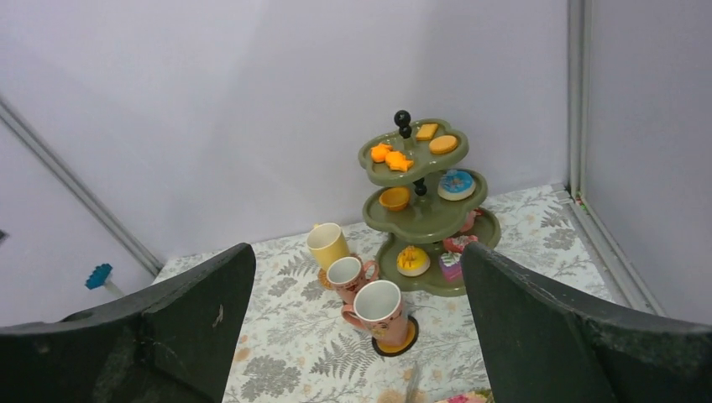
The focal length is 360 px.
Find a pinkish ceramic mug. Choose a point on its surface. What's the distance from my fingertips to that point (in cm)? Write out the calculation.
Where the fingertips would meet: pixel (357, 250), depth ~ 14.9 cm
Pinkish ceramic mug: pixel (389, 331), depth ~ 59.1 cm
Forward = object depth - fingertip depth = 59.1 - 14.9 = 44.2 cm
Right of the fingertips ~ 4.9 cm
Down from the fingertips ~ 18.6 cm
Distance = sqrt(forward**2 + right**2 + down**2) = sqrt(44.2**2 + 4.9**2 + 18.6**2) = 48.2 cm
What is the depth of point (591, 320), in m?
0.069
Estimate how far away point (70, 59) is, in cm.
74.5
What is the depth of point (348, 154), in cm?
84.1
